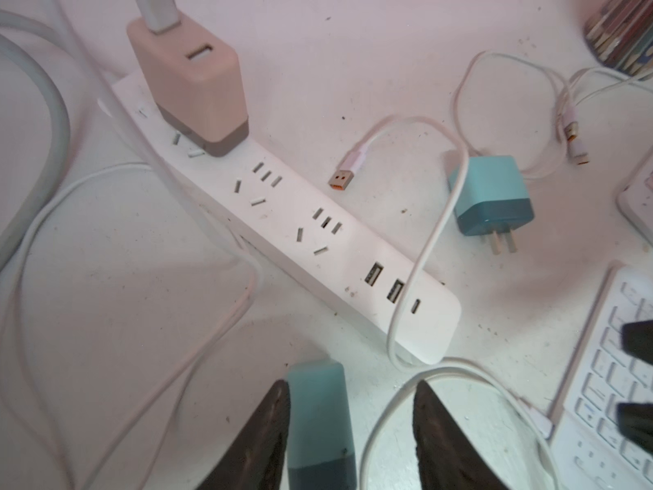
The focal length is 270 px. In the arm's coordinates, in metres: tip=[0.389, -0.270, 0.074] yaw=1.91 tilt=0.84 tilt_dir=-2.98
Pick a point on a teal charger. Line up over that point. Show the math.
Teal charger: pixel (319, 416)
Spot straight below the gripper: (339, 387)
Error right in the image: about -0.009 m
Error up in the image: about -0.010 m
Image right, in the arm's axes = (cos(yaw), sin(yaw)) = (cos(1.91), sin(1.91)) = (-0.333, 0.943)
Image up, in the arm's axes = (-sin(yaw), cos(yaw)) = (-0.943, -0.333)
Move = error right * image right + error up * image up = -0.009 * (-0.333, 0.943) + (-0.010) * (-0.943, -0.333) = (0.012, -0.005) m
Target = tip + move = (0.389, -0.270) + (0.012, -0.005) = (0.401, -0.275) m
Length of the move = sqrt(0.012^2 + (-0.005)^2) = 0.013 m
Already lined up (within 0.02 m)? 0.013 < 0.02, so yes
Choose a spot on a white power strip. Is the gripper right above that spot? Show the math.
White power strip: pixel (294, 220)
Spot straight below the gripper: (339, 387)
Error right in the image: about -0.023 m
Error up in the image: about 0.075 m
Image right, in the arm's axes = (cos(yaw), sin(yaw)) = (cos(1.91), sin(1.91)) = (-0.333, 0.943)
Image up, in the arm's axes = (-sin(yaw), cos(yaw)) = (-0.943, -0.333)
Move = error right * image right + error up * image up = -0.023 * (-0.333, 0.943) + 0.075 * (-0.943, -0.333) = (-0.063, -0.047) m
Target = tip + move = (0.389, -0.270) + (-0.063, -0.047) = (0.326, -0.317) m
Length of the move = sqrt((-0.063)^2 + (-0.047)^2) = 0.079 m
Lined up (within 0.02 m)? 0.079 >= 0.02, so no
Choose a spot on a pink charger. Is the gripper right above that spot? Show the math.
Pink charger: pixel (188, 81)
Spot straight below the gripper: (339, 387)
Error right in the image: about -0.068 m
Error up in the image: about 0.110 m
Image right, in the arm's axes = (cos(yaw), sin(yaw)) = (cos(1.91), sin(1.91)) = (-0.333, 0.943)
Image up, in the arm's axes = (-sin(yaw), cos(yaw)) = (-0.943, -0.333)
Move = error right * image right + error up * image up = -0.068 * (-0.333, 0.943) + 0.110 * (-0.943, -0.333) = (-0.081, -0.101) m
Target = tip + move = (0.389, -0.270) + (-0.081, -0.101) = (0.308, -0.371) m
Length of the move = sqrt((-0.081)^2 + (-0.101)^2) = 0.129 m
Lined up (within 0.02 m)? 0.129 >= 0.02, so no
